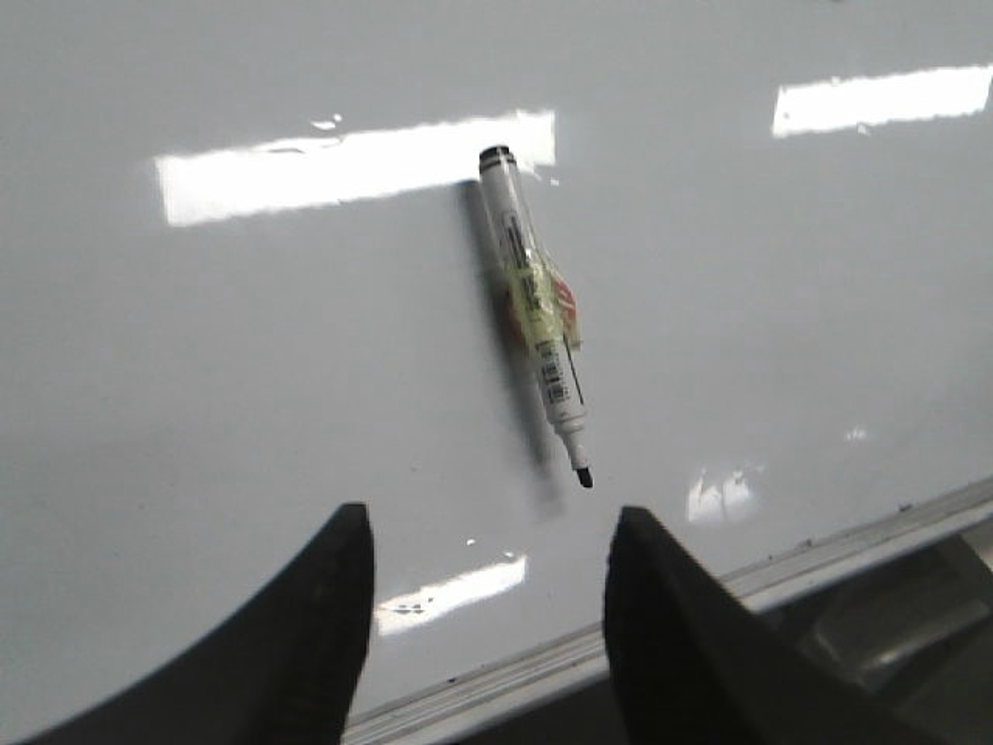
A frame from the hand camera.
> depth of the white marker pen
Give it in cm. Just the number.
29.2
